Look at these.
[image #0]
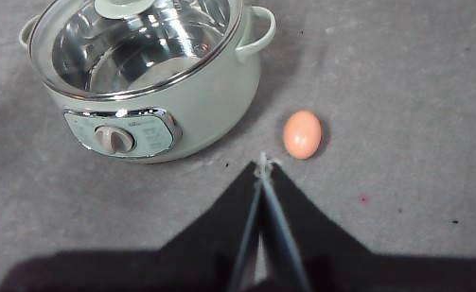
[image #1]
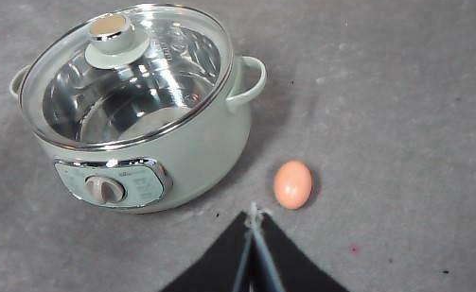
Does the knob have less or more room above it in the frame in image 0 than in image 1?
less
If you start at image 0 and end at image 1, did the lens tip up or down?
up
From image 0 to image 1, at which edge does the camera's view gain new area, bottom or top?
top
